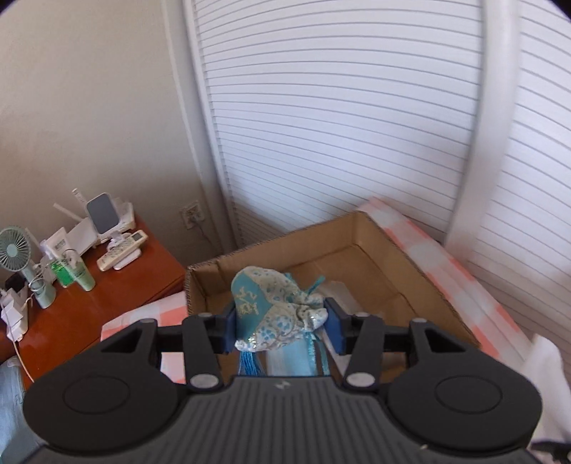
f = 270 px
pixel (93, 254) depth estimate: 22 inches.
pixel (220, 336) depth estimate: 4 inches.
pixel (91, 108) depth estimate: 21 inches.
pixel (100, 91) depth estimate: 21 inches.
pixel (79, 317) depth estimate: 17 inches.
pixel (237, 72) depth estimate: 23 inches.
